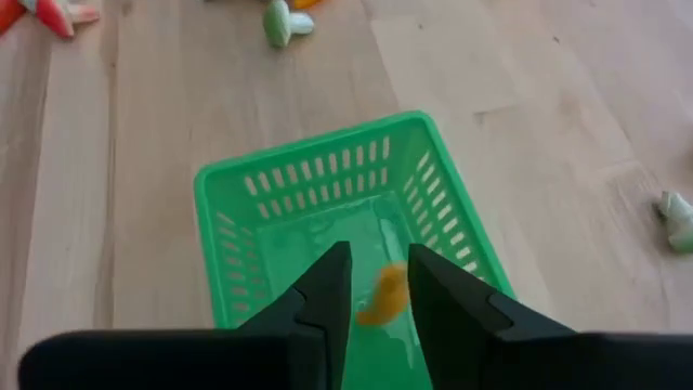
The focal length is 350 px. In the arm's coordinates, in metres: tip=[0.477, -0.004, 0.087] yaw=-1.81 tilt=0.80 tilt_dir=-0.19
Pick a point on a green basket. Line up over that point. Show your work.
Green basket: at (360, 185)
Spot straight below the gripper: (376, 299)
Error right in the picture ≈ -0.008 m
Error up in the picture ≈ 0.060 m
Picture right, in the arm's axes = (cos(yaw), sin(yaw)) = (cos(-1.81), sin(-1.81)) = (-0.237, -0.972)
Picture up, in the arm's axes = (-sin(yaw), cos(yaw)) = (0.972, -0.237)
Move = error right × picture right + error up × picture up = -0.008 × (-0.237, -0.972) + 0.060 × (0.972, -0.237) = (0.060, -0.006) m
New position = tip + move = (0.477, -0.004) + (0.060, -0.006) = (0.537, -0.010) m
Distance to move = √(0.060² + (-0.006)²) = 0.060 m
Already lined up (within 0.02 m)? 0.060 ≥ 0.02, so no
